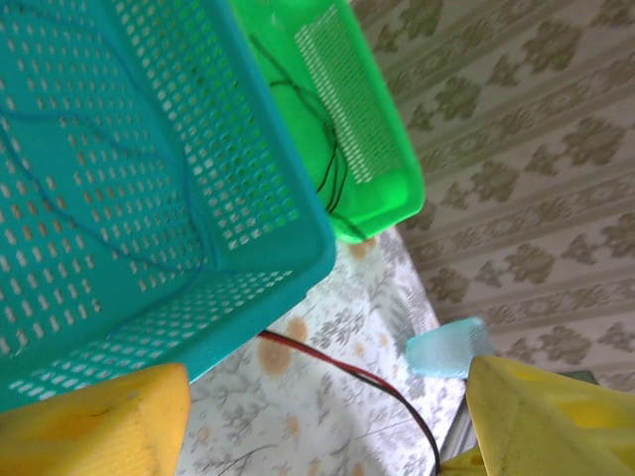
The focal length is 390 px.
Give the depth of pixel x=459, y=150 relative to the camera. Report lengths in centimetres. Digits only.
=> 61.4
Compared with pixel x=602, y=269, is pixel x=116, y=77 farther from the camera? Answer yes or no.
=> no
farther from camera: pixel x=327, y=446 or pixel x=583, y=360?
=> pixel x=583, y=360
